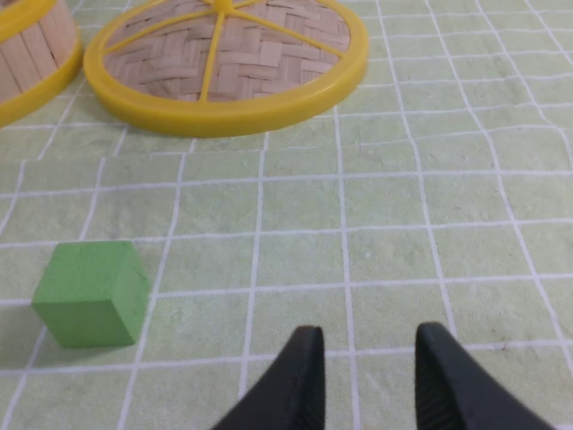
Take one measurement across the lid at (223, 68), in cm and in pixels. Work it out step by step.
True size ≈ 20.1 cm
Endpoints: (84, 68), (366, 68)
Size in the image = 366 - 84 = 282 px
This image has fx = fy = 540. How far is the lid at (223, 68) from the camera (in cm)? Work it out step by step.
Distance = focal length × true size / size in the image = 540 × 20.1 / 282 = 38.5 cm
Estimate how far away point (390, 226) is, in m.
0.289
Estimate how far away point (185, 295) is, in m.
0.261
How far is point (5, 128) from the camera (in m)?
0.370
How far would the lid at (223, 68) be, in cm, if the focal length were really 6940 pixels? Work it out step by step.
Distance = focal length × true size / size in the image = 6940 × 20.1 / 282 = 494.7 cm
